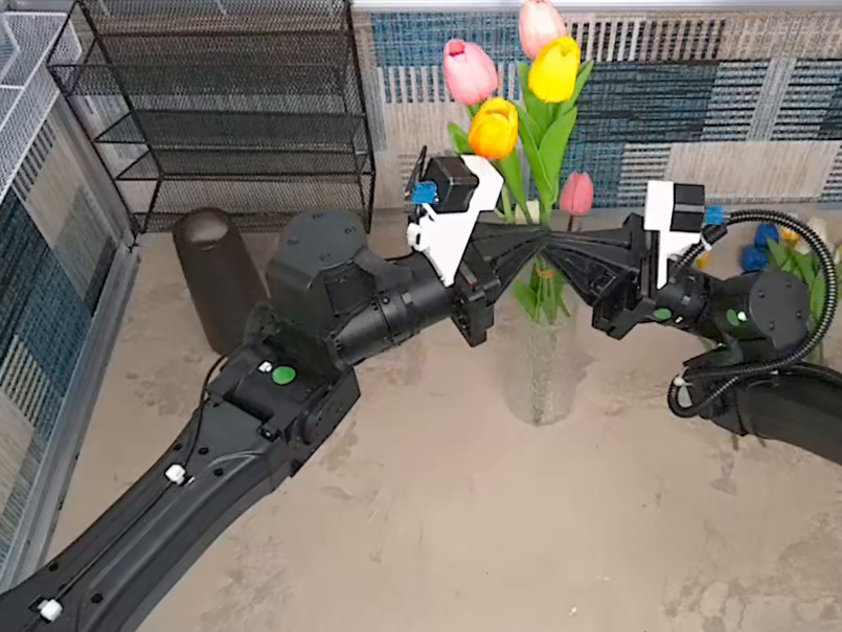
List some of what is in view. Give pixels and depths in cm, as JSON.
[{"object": "black wire shelf rack", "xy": [249, 110], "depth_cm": 113.0}]
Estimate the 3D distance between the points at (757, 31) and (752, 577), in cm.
69.1
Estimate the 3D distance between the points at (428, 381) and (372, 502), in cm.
18.5
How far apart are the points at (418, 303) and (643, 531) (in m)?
0.48
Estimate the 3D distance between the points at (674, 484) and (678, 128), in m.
0.53
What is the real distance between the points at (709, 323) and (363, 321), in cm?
32.2
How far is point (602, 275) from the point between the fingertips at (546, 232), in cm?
8.4
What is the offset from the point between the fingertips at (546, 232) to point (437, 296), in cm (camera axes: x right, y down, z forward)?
-8.6, 5.2, -5.7
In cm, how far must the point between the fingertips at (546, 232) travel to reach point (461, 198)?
12.5
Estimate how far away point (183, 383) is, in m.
1.04
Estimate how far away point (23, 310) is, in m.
0.99
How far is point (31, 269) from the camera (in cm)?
101.7
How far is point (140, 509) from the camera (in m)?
0.46
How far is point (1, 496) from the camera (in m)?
0.94
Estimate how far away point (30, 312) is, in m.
1.01
